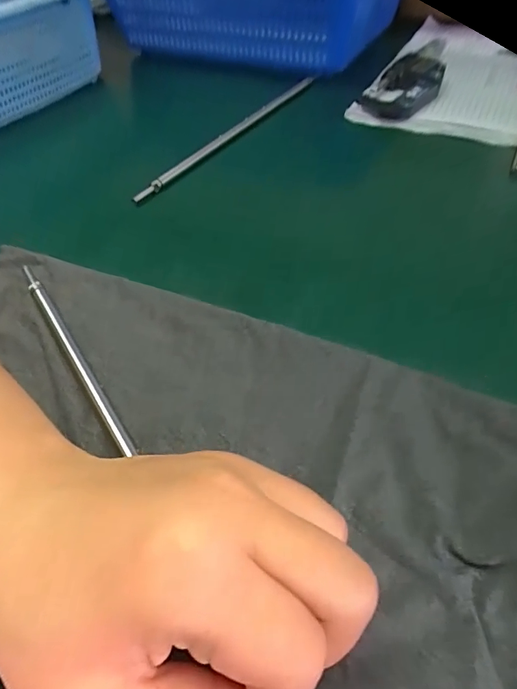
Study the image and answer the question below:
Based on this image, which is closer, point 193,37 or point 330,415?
point 330,415

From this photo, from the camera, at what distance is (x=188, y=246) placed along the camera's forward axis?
544mm

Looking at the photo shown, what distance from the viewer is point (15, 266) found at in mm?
259

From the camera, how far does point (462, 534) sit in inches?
5.94

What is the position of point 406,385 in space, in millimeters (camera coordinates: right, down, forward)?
(67, 18, 194)

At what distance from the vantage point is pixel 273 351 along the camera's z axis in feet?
0.689

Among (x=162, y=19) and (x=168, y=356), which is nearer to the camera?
(x=168, y=356)

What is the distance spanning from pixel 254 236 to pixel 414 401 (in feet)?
1.316

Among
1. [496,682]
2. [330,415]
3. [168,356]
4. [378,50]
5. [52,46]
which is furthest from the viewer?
[378,50]

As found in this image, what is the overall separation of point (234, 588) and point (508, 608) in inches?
3.88

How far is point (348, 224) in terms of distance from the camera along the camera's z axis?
0.558 m

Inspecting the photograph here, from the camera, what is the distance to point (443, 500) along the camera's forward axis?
160 mm

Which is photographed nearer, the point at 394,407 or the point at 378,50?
the point at 394,407

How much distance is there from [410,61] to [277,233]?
228 mm

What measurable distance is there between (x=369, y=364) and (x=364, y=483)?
0.057 m

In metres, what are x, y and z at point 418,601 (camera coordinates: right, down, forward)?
(0.053, 0.085, 0.140)

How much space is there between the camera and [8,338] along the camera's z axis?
0.736ft

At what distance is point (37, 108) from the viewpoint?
431 mm

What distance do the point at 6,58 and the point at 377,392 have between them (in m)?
0.431

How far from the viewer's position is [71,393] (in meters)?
0.198

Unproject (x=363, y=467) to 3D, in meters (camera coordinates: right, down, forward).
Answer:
(0.042, 0.049, 0.169)

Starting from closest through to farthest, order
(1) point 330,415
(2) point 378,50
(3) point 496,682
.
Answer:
(3) point 496,682
(1) point 330,415
(2) point 378,50

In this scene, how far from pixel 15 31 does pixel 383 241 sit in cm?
45.8
